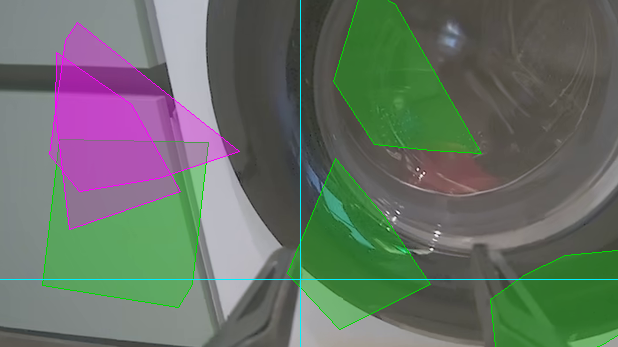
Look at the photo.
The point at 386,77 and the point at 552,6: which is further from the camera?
the point at 386,77
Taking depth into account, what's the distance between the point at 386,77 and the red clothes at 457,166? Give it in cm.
about 12.3 cm
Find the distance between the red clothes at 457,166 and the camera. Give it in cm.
about 45.8 cm
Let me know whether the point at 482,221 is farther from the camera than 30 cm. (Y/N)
Y
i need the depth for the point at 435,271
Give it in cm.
about 46.4 cm
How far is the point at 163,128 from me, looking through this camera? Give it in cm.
about 50.7 cm
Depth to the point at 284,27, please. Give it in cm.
about 40.5 cm
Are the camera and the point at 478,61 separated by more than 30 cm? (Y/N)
Y
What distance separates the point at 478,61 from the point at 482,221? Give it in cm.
about 17.4 cm
